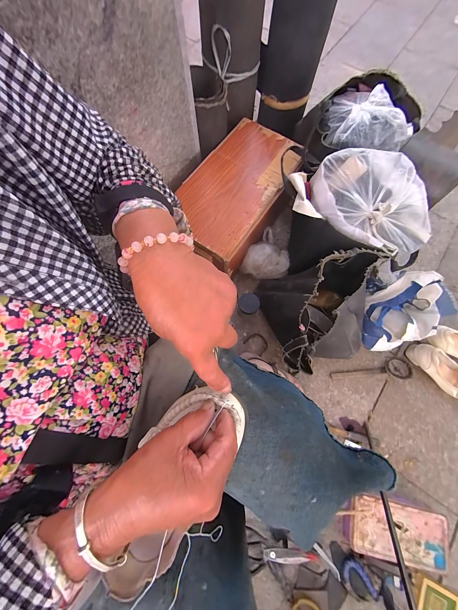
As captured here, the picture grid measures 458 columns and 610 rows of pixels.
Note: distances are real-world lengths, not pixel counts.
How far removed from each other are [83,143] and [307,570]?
35.68 inches

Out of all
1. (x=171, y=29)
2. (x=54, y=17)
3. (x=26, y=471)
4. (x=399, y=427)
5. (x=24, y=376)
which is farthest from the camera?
(x=399, y=427)

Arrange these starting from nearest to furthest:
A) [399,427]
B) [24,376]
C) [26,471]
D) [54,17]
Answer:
1. [24,376]
2. [26,471]
3. [54,17]
4. [399,427]

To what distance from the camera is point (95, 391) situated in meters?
0.223

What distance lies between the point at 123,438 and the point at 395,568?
0.754 meters

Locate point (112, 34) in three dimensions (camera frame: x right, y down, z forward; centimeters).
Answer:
(-19.0, -44.1, 36.3)

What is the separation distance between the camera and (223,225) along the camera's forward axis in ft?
1.971

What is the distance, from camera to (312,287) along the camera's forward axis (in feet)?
1.670

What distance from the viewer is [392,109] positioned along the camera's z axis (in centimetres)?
55.7

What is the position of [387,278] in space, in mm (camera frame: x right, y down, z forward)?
(468, -77, 658)

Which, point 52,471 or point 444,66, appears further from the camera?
point 444,66

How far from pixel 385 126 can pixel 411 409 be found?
0.769m

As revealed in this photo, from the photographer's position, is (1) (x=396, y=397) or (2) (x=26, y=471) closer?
(2) (x=26, y=471)

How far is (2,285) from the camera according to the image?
0.499 feet

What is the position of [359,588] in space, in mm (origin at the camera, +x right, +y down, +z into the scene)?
(306, 666, 524)

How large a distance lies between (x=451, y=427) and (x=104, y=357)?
0.918 m

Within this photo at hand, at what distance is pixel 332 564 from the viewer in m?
0.538

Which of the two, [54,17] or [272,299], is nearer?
[54,17]

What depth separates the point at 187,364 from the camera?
0.944 ft

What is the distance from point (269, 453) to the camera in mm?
249

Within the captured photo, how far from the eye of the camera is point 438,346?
0.644 m

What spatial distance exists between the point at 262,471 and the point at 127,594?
0.174 meters

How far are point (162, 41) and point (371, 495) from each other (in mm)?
1111
